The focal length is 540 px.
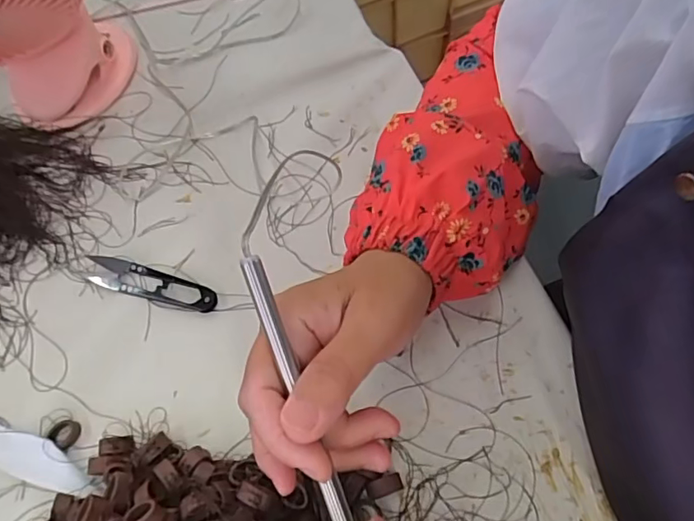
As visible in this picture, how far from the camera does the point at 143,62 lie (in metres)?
0.457

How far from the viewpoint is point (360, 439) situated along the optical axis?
239mm

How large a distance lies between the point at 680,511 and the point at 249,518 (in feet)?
0.694

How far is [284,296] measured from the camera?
0.795 feet

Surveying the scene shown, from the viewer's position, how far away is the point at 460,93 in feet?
1.144

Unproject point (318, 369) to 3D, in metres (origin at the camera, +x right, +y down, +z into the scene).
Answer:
(-0.012, 0.045, 0.221)

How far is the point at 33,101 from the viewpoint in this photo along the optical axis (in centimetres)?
55.6

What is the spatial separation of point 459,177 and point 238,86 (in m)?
0.237

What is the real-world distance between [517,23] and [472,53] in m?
0.036

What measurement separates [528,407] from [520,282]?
80mm

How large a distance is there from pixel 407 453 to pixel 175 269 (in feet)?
0.664

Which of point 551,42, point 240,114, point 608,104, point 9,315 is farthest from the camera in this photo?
point 240,114

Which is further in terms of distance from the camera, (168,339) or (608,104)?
(168,339)

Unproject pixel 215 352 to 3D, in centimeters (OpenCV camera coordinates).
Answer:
(-8.9, 6.2, 36.6)

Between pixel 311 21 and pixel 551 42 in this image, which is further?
pixel 311 21

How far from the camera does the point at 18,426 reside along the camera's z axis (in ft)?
1.142

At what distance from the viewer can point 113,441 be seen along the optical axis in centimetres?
32.9

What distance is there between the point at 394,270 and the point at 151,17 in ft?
1.216

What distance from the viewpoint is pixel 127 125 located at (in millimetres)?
432

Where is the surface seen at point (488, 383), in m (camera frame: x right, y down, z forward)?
(0.089, 0.077, 0.339)

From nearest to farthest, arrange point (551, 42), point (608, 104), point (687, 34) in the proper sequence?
point (687, 34)
point (608, 104)
point (551, 42)

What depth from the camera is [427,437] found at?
1.083 ft

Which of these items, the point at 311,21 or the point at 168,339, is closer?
the point at 168,339
